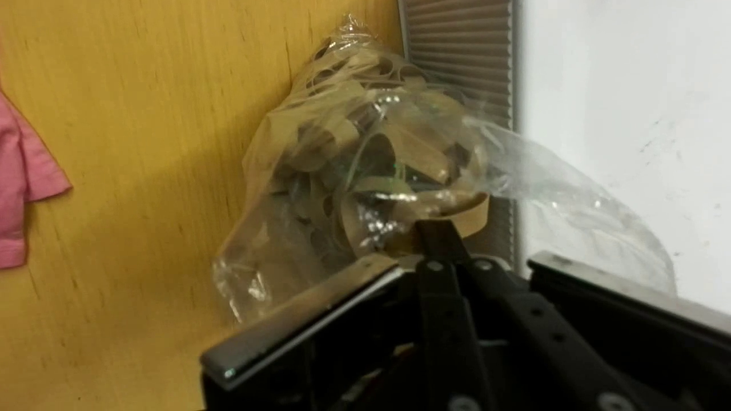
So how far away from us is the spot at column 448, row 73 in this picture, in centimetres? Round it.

About 27 cm.

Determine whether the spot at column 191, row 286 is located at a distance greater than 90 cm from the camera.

no

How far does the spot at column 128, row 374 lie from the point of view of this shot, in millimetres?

That's 402 mm.

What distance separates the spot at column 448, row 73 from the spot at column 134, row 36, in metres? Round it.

Somewhere around 0.23 m.

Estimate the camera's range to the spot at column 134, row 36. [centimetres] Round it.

About 31 cm.

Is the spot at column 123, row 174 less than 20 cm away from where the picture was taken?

no

